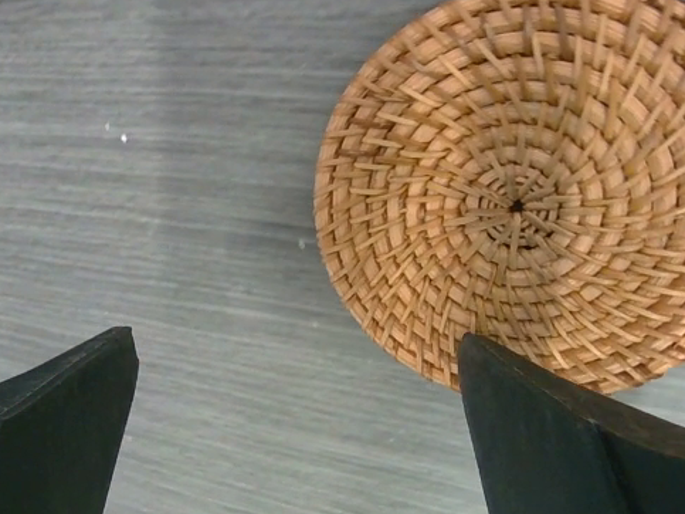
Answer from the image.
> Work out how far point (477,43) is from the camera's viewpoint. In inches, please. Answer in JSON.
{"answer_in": 5.0}
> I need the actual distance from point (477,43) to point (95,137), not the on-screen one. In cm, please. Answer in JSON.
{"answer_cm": 11.8}
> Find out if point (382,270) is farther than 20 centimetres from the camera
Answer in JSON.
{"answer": false}
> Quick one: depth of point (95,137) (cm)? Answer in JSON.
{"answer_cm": 17.3}
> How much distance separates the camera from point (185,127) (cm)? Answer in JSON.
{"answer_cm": 16.3}
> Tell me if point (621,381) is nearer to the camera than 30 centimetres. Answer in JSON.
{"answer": true}
